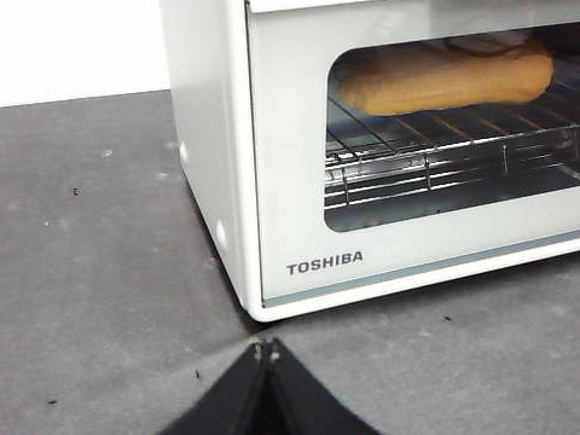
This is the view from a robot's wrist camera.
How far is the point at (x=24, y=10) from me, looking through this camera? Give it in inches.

25

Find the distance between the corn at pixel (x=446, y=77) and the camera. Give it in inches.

13

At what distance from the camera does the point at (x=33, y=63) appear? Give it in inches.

26

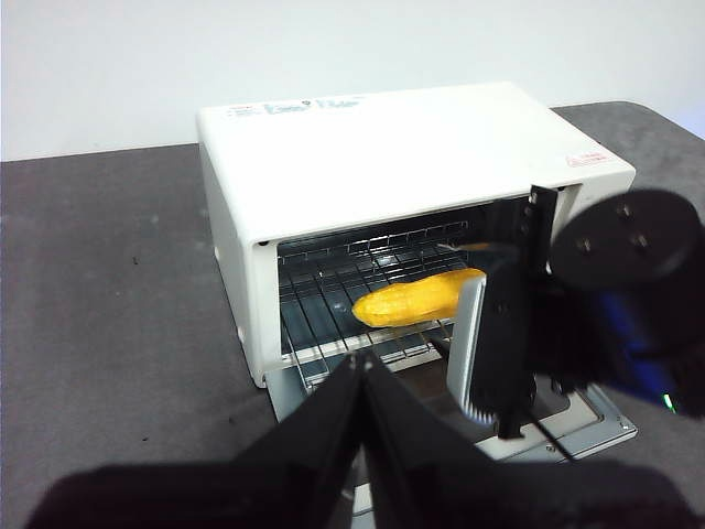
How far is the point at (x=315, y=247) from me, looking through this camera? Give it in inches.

23

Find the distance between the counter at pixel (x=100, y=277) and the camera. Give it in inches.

23

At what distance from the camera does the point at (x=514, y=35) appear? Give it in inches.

34

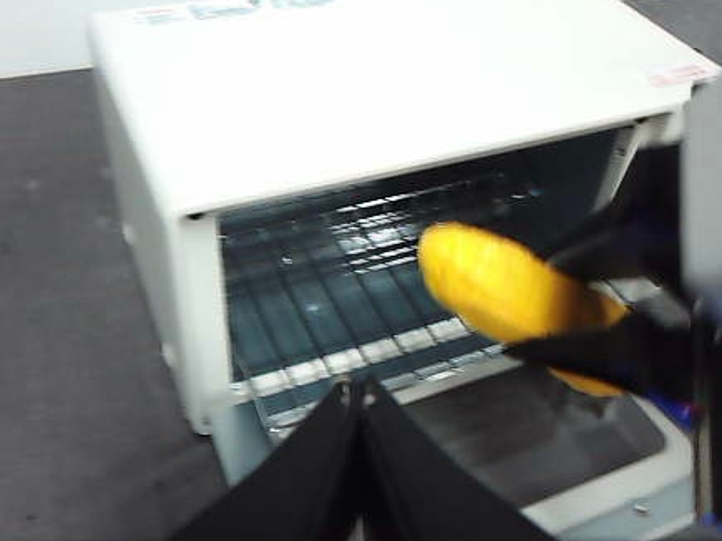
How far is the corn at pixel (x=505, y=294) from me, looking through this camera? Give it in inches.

13

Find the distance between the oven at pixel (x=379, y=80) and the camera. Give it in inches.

17

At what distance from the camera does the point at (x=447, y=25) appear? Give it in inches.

19

